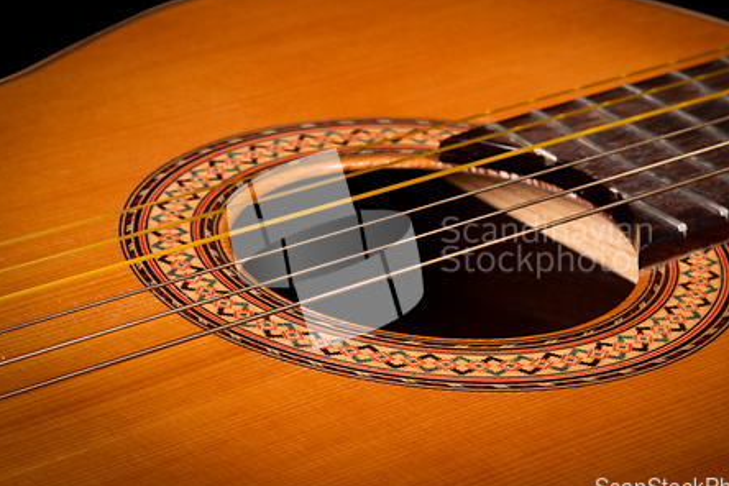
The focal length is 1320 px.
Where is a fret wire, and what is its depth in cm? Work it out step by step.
Location: (647, 168)
Edges: (541, 110), (726, 217)
Size in pixels = sqrt((726 - 541)**2 + (217 - 110)**2) = 214 px
Physical size ~ 4.8 cm
Distance = focal length * physical size / size in pixels = 1320 * 4.8 / 214 = 29.6 cm
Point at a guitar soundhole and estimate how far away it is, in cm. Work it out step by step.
Location: (485, 275)
Edges: (281, 189), (606, 311)
Size in pixels = sqrt((606 - 281)**2 + (311 - 189)**2) = 347 px
Physical size ~ 8.5 cm
Distance = focal length * physical size / size in pixels = 1320 * 8.5 / 347 = 32.3 cm
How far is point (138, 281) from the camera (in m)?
0.280
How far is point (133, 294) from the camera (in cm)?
27.6
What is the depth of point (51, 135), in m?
0.331
